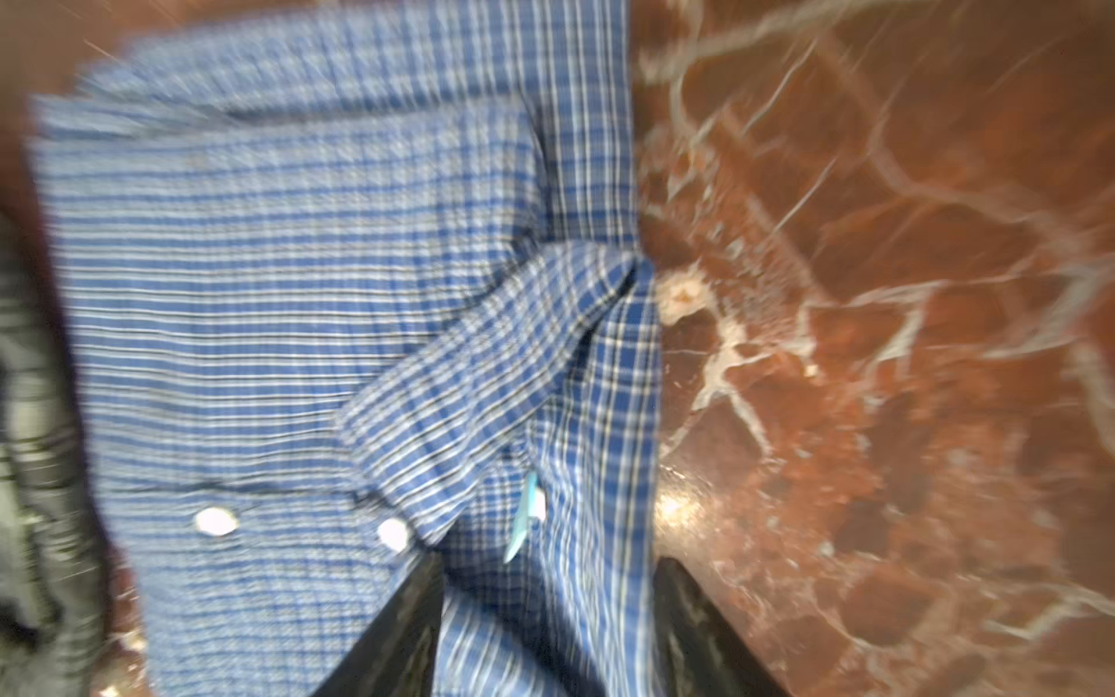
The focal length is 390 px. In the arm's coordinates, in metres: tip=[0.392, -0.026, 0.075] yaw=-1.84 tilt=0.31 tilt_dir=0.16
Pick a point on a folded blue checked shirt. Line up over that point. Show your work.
Folded blue checked shirt: at (302, 301)
Going straight down, the gripper lands at: (563, 496)
Gap right in the picture ≈ -0.088 m
Gap up in the picture ≈ 0.058 m
Picture right, in the arm's axes = (cos(yaw), sin(yaw)) = (cos(-1.84), sin(-1.84)) = (-0.266, -0.964)
Picture up, in the arm's axes = (-sin(yaw), cos(yaw)) = (0.964, -0.266)
Move = gap right × picture right + gap up × picture up = -0.088 × (-0.266, -0.964) + 0.058 × (0.964, -0.266) = (0.079, 0.069) m
New position = tip + move = (0.392, -0.026) + (0.079, 0.069) = (0.471, 0.043) m
Distance to move = √(0.079² + 0.069²) = 0.105 m
Lined up before moving (within 0.02 m)? 0.105 ≥ 0.02, so no
